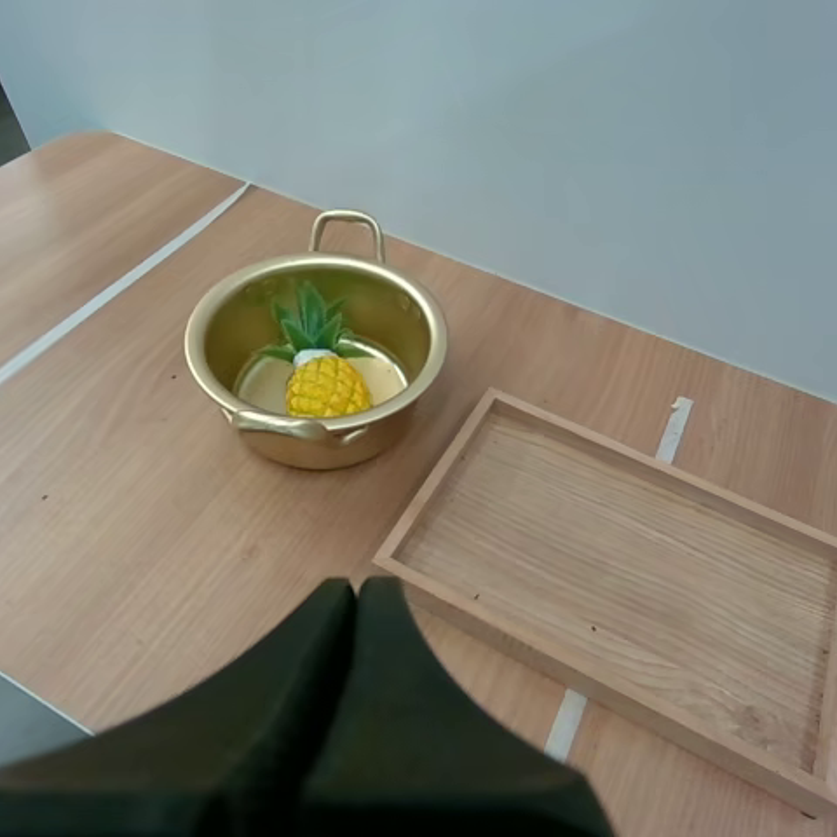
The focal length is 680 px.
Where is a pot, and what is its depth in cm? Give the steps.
Position in the image: (394, 318)
Edges: (258, 264), (392, 442)
Size in the image = sqrt((392 - 258)^2 + (442 - 264)^2) = 223 px
Real size: about 15.9 cm
Distance from the camera = focal length * real size / size in the image = 680 * 15.9 / 223 = 48.5 cm
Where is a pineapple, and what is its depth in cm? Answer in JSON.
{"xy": [325, 387], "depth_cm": 42.5}
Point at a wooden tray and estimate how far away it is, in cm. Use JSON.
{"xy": [694, 609], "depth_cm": 39.6}
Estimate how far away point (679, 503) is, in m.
0.44
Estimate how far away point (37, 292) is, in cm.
54.0
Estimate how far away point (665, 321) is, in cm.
55.0
